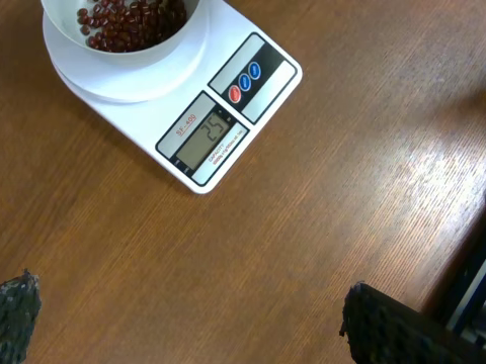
Distance, please: fingertips to the scale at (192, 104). Measure in cm. Return JSON.
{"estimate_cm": 22.0}
How far past the fingertips, in the pointing direction, is the bowl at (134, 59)? Measure in cm. Return JSON.
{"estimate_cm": 18.8}
The bowl, left of the hand or right of it? Return JSON.
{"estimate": "left"}
To aim at the bowl, must I shift up or down in what my camera sees? Return JSON.
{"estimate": "up"}
